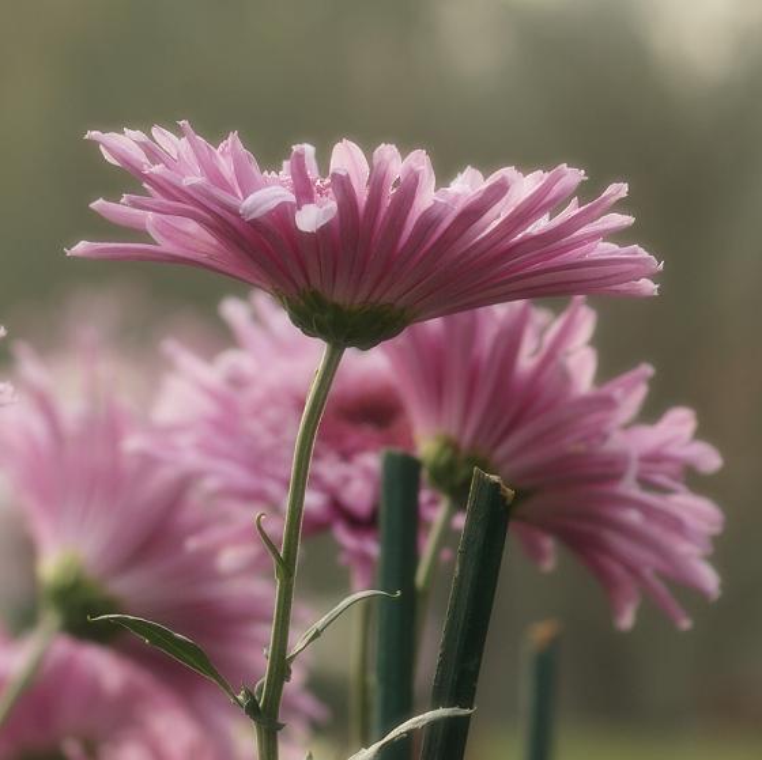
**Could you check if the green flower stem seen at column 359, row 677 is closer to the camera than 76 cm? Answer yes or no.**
yes

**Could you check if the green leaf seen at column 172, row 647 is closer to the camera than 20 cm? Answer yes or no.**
no

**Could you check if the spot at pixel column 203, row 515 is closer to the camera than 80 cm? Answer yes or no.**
yes

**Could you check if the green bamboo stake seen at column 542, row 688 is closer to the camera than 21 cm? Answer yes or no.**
no

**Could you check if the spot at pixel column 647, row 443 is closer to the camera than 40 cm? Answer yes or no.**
no

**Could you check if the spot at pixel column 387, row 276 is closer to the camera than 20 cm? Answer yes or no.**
no

